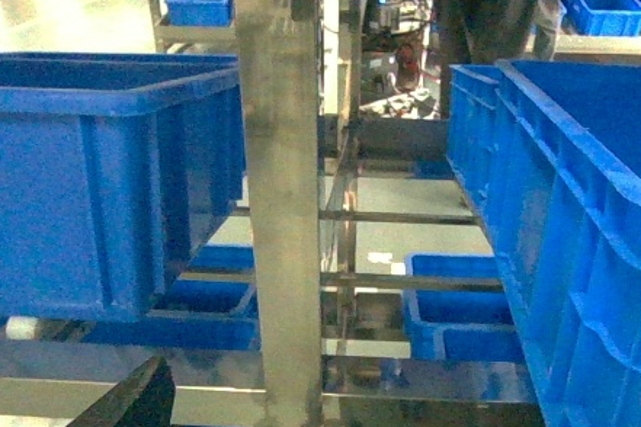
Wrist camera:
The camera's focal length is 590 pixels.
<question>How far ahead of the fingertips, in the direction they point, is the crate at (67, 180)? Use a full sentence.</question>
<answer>The remaining forward travel before the fingers are even with the crate at (67, 180) is 30.0 centimeters.</answer>
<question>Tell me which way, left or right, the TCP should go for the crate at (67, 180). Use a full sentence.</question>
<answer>The side of the gripper that the crate at (67, 180) is on is the left.</answer>
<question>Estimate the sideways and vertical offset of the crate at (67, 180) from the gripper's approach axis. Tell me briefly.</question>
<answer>It's 21.9 centimeters to the left and 10.8 centimeters down.</answer>
